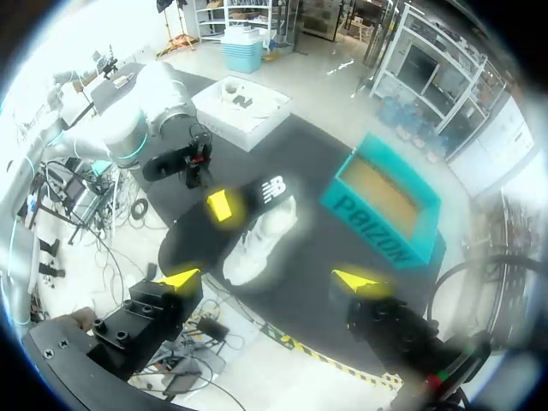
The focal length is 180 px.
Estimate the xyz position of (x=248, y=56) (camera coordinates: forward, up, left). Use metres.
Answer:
(1.861, 2.113, 0.278)

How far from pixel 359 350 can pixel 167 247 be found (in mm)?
649

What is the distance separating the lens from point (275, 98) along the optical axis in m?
0.678

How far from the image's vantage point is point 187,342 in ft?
2.812

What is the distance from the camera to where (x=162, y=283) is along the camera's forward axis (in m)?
0.073

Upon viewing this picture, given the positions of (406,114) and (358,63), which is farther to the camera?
(358,63)

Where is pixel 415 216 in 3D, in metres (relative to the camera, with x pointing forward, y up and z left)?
(0.576, -0.037, -0.620)

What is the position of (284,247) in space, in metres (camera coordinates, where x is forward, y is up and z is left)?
(0.537, -0.122, -0.048)

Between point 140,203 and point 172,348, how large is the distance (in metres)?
1.242

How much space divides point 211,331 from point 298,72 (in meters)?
3.339

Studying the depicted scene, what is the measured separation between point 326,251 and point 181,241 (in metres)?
0.443

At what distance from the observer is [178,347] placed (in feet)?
2.761

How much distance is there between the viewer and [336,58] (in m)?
2.642

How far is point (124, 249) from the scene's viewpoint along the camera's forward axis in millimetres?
1206

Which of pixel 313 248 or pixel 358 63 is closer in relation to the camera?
pixel 313 248

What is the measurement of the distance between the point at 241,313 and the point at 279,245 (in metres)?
0.798

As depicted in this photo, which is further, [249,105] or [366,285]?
[249,105]

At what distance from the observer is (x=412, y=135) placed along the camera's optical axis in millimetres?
1695

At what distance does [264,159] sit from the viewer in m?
0.646

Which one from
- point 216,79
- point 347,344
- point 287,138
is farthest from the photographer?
point 216,79

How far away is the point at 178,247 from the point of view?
0.214 metres

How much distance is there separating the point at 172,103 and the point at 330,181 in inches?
21.65

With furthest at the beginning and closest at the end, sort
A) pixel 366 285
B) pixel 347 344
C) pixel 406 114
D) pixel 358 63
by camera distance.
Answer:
pixel 358 63 > pixel 406 114 > pixel 347 344 > pixel 366 285
